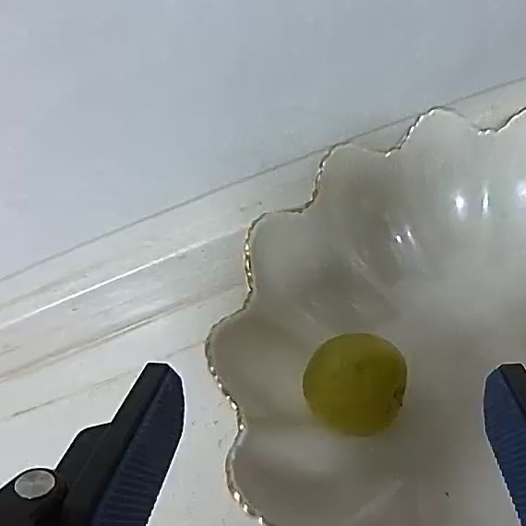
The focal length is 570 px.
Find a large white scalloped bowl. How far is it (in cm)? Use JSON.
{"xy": [475, 247], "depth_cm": 32.3}
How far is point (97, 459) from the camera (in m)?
0.078
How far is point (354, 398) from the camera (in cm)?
24.2
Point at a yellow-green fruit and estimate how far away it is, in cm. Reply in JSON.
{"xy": [357, 373], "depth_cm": 24.2}
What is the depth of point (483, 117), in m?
0.339
